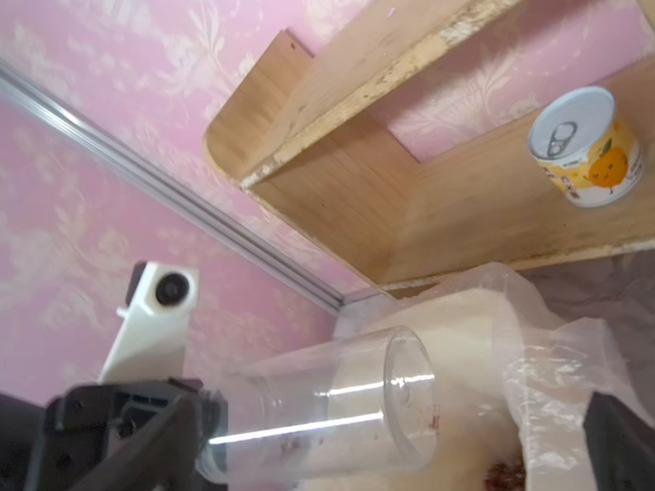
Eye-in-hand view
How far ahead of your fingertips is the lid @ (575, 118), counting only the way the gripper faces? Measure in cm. 26.2 cm or so.
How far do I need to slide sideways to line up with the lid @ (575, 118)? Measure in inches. From here, 6.0 in to the right.
